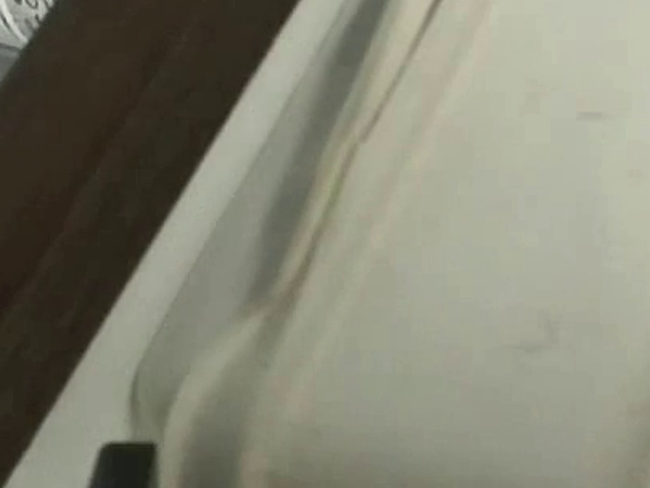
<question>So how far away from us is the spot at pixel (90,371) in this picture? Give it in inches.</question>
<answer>7.1</answer>
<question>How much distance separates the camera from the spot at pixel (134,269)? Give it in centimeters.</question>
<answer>18.6</answer>
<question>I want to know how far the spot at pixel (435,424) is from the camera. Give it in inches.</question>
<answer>6.4</answer>
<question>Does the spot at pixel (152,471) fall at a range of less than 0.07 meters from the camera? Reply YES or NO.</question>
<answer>NO</answer>
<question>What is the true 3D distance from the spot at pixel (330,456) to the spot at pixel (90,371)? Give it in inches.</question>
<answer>1.7</answer>
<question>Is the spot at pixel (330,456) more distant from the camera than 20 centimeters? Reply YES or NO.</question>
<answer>NO</answer>
